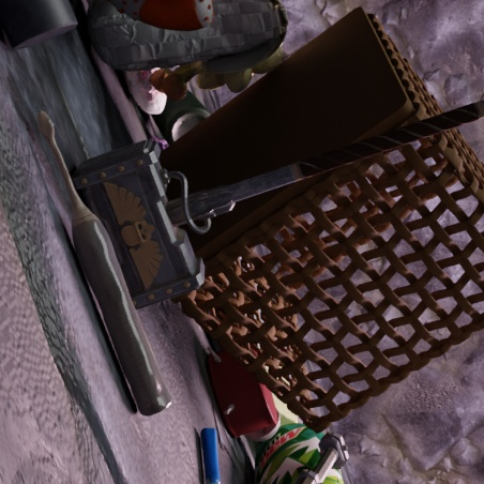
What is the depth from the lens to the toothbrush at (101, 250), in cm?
56.3
